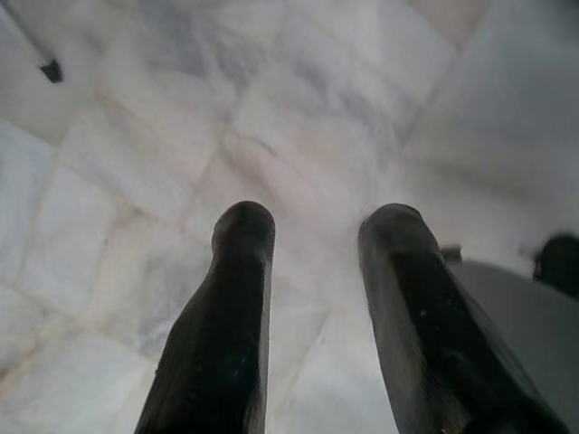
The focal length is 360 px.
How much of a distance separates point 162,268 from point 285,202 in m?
0.255

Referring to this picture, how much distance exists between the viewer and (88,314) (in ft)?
2.222

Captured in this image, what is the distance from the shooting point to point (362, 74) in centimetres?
59.7

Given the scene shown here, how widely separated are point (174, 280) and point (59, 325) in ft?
0.817

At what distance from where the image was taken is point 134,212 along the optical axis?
0.653m

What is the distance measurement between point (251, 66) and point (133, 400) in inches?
25.51

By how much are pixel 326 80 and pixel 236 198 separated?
9.88 inches

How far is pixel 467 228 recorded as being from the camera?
0.603m

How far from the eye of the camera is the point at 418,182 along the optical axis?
606mm

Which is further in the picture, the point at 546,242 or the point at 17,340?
the point at 17,340

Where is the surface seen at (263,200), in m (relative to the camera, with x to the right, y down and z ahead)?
(-0.046, -0.034, 0.628)

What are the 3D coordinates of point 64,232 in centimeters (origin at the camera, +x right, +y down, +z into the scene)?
(-42.0, 2.4, 66.9)

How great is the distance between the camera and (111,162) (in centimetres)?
65.1

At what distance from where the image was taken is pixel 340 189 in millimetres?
614

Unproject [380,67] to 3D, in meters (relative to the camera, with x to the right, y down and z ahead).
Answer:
(0.148, -0.251, 0.594)

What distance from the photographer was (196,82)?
0.625m

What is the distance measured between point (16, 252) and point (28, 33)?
0.390 metres

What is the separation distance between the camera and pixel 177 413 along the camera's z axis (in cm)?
7.7

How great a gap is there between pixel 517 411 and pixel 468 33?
2.085 ft
